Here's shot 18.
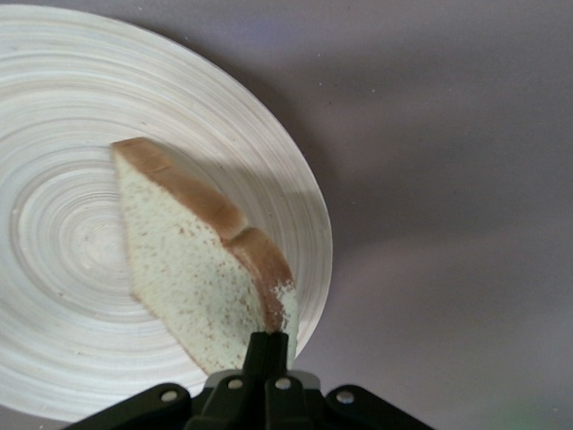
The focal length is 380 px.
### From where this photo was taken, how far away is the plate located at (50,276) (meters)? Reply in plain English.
The depth is 0.270 meters.

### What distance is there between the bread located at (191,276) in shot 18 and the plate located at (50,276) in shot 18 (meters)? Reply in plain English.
Somewhere around 0.145 meters.

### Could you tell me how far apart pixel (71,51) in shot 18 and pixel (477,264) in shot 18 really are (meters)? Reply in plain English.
About 0.314 meters apart.

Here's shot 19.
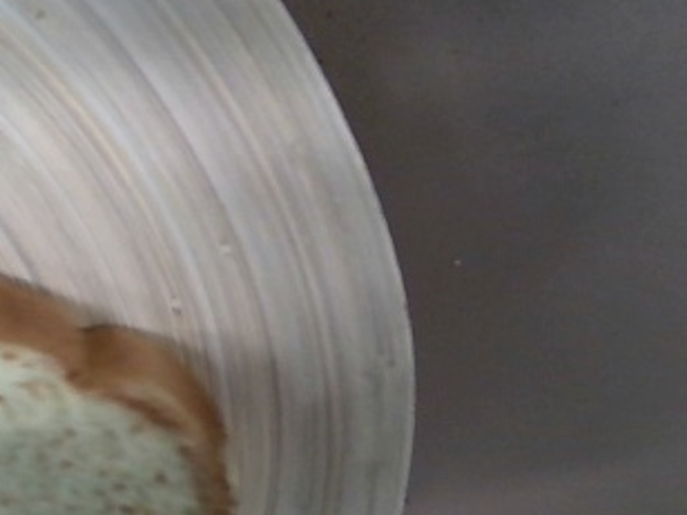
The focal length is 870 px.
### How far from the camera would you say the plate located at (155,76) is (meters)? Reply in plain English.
Depth: 0.123 meters.

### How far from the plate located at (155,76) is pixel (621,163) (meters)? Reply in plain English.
Roughly 0.105 meters in a straight line.

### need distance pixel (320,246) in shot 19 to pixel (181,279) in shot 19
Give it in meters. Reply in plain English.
approx 0.024 meters

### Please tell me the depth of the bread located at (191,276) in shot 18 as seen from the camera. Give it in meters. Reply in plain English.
0.190 meters or so.

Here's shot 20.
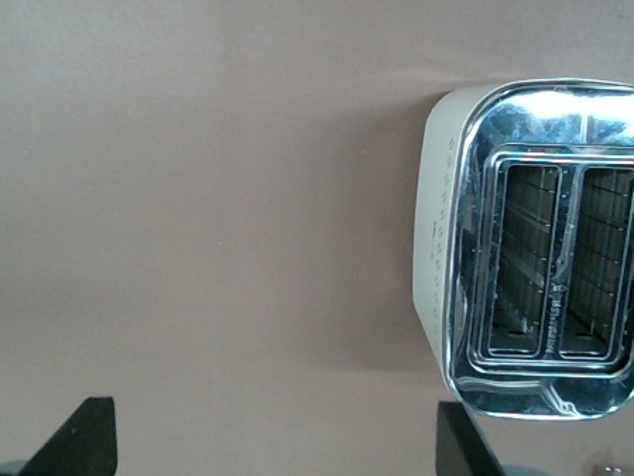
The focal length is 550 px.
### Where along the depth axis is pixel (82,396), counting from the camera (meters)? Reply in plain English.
Around 0.617 meters.

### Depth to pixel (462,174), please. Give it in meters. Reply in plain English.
The depth is 0.370 meters.

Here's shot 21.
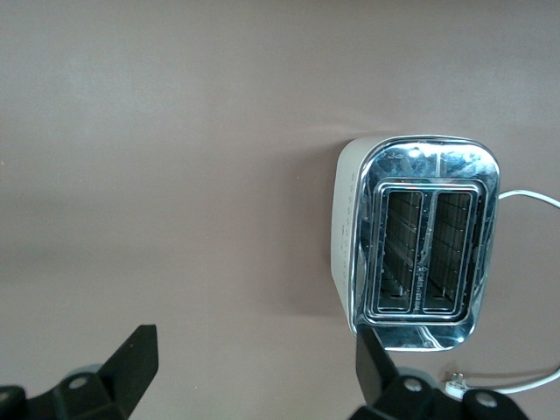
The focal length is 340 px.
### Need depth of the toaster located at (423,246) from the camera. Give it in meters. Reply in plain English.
Looks like 0.369 meters.

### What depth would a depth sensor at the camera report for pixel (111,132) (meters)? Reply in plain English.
It's roughly 0.516 meters from the lens.

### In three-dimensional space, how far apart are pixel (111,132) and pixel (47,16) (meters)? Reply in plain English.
Around 0.179 meters, point to point.

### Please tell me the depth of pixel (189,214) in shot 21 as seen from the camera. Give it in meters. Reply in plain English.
Maybe 0.544 meters.

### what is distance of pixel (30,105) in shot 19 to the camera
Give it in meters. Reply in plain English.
That's 0.126 meters.

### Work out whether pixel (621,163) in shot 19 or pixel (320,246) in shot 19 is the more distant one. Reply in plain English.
Pixel (621,163) in shot 19 is more distant.

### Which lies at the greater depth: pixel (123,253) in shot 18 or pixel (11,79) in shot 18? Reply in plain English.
Pixel (123,253) in shot 18, by depth.

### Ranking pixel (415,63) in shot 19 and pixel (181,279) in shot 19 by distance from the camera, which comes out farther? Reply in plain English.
That would be pixel (415,63) in shot 19.

